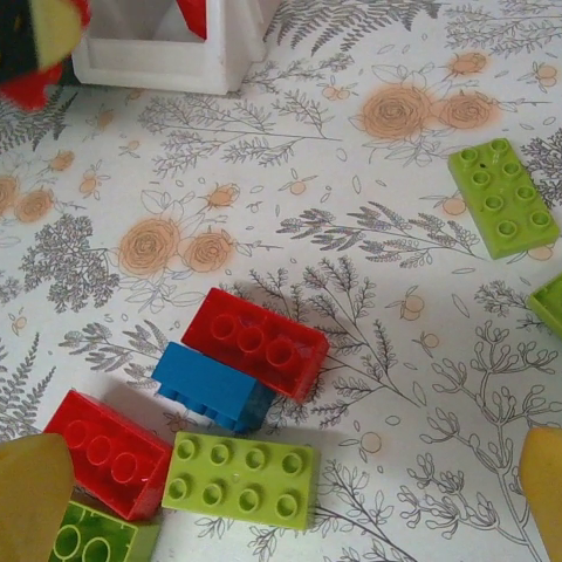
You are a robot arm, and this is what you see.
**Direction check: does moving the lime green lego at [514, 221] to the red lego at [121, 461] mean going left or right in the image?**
left

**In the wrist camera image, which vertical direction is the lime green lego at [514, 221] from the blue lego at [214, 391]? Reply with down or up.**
up

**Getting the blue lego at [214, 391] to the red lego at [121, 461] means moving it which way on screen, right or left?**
left

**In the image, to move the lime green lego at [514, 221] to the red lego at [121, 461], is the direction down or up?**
down

